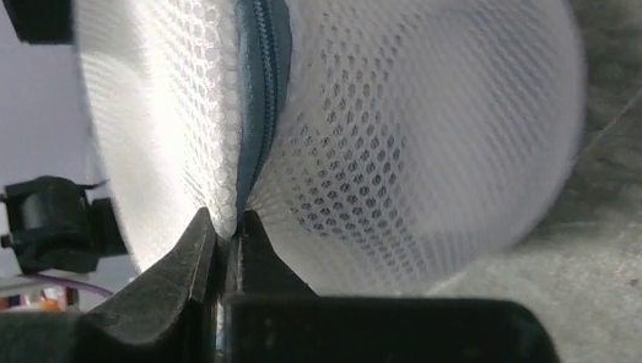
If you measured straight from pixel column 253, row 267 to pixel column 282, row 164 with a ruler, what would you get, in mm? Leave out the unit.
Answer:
38
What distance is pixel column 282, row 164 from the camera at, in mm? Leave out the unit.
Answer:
129
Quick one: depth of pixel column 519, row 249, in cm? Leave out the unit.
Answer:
23.5
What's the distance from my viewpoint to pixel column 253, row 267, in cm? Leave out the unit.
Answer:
9.7
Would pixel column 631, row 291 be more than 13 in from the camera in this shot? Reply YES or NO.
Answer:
NO
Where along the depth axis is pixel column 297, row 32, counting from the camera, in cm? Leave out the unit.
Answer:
12.0
